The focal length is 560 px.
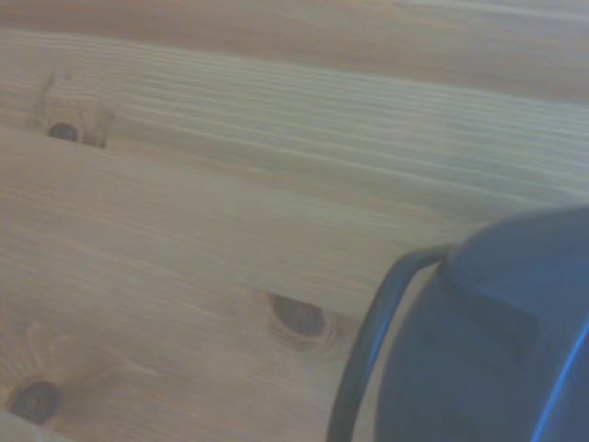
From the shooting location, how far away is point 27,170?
29.8 centimetres

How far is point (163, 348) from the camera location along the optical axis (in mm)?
260

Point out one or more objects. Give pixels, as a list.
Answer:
- rack wire [368,349]
- bowl [489,349]

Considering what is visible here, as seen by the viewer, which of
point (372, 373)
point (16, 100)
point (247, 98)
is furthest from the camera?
point (16, 100)

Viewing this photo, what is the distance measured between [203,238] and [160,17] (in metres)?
0.12

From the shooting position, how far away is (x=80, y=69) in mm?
298

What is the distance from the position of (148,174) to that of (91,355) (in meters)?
0.09

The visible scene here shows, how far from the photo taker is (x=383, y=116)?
0.24 meters

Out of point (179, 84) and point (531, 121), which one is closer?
point (531, 121)

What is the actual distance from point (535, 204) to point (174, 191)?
15.8cm

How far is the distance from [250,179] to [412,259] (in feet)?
0.27

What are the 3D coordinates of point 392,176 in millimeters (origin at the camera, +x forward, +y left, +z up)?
(240, -42, 20)

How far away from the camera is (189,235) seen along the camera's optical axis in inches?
10.42

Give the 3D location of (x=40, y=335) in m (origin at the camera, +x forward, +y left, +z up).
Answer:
(0.281, 0.124, -0.055)

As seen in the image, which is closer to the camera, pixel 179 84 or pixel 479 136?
pixel 479 136

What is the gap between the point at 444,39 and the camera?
242mm

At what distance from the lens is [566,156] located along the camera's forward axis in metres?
0.22

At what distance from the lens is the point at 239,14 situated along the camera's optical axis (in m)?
0.27
